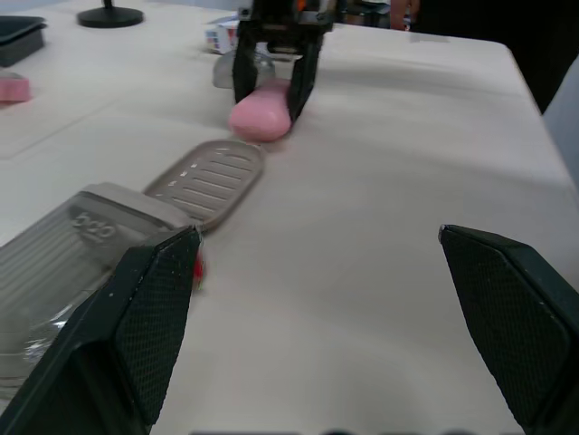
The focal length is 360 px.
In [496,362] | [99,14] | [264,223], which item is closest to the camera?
[496,362]

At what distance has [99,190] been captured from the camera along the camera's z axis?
17.2 centimetres

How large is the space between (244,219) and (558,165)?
26.0 cm

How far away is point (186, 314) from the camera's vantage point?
0.288 feet

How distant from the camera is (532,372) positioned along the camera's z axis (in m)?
0.065

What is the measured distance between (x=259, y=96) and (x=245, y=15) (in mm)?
64

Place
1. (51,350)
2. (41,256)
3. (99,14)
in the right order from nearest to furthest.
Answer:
(51,350), (41,256), (99,14)

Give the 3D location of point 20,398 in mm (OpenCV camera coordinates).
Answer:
(-40, 26, 50)

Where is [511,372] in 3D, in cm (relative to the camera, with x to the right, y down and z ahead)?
(4.4, 3.2, 7.0)

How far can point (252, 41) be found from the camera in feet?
0.962

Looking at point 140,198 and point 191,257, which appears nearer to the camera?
point 191,257

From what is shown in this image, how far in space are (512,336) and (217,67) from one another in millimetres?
361

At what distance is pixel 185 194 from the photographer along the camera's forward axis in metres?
0.225

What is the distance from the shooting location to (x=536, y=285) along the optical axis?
6.5 centimetres

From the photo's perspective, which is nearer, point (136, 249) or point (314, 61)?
point (136, 249)

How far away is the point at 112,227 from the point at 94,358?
0.114 meters

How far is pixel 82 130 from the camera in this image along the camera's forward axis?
29.1cm

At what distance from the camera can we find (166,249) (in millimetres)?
76

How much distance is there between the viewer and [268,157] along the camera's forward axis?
0.889 feet

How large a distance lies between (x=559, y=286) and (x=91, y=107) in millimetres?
370

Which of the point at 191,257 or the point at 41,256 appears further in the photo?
the point at 41,256

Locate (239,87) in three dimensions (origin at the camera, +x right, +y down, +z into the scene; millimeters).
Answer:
(-45, -108, 294)

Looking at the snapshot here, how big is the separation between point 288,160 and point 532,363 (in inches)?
8.71
